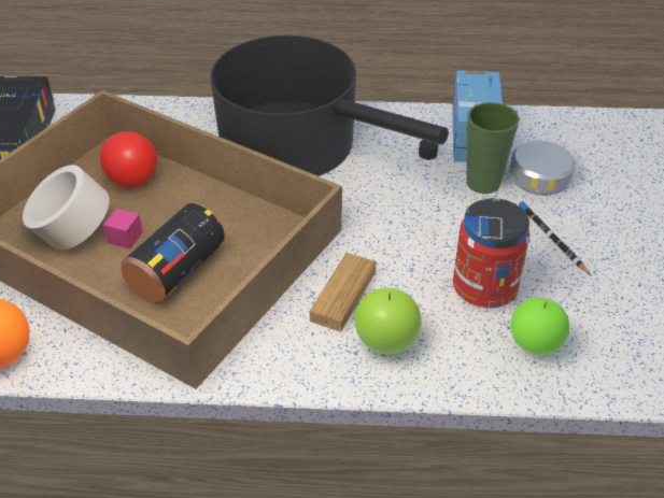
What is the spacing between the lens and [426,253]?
3.565 feet

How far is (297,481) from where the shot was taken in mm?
1891

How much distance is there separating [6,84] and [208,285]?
1.586 ft

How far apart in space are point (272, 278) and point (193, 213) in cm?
13.2

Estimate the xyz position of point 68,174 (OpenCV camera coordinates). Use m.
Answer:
(-0.333, -0.094, 1.084)

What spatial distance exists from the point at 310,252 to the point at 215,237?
0.117 meters

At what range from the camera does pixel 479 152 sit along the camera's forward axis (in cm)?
111.8

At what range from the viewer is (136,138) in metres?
1.134

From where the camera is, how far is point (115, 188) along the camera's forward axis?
3.850 ft

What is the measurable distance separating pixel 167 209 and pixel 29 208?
0.569ft

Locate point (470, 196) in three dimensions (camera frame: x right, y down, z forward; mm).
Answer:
(188, -71, 1166)

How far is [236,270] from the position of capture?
1.061 meters

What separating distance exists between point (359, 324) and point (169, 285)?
22.8 cm

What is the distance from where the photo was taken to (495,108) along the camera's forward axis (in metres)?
1.134

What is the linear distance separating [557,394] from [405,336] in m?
0.176

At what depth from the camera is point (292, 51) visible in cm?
126.3

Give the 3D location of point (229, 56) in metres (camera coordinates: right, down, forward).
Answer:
(-0.146, -0.274, 1.223)

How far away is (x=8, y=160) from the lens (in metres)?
1.107
